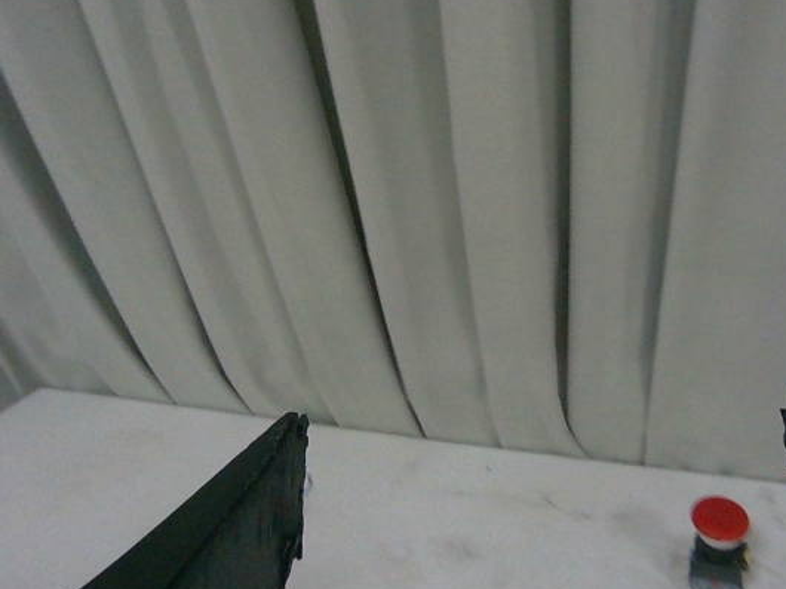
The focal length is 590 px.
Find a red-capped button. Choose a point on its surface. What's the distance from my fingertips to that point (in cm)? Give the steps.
Where the fingertips would meet: at (521, 416), depth ≈ 10.0 cm
Red-capped button: at (720, 520), depth ≈ 40.6 cm
Ahead = object depth - fingertip depth = 40.6 - 10.0 = 30.6 cm
Right of the fingertips ≈ 16.1 cm
Down from the fingertips ≈ 14.1 cm
Total distance = √(ahead² + right² + down²) = √(30.6² + 16.1² + 14.1²) = 37.3 cm
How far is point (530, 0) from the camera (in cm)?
36.3
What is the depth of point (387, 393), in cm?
60.2
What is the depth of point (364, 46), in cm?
41.1
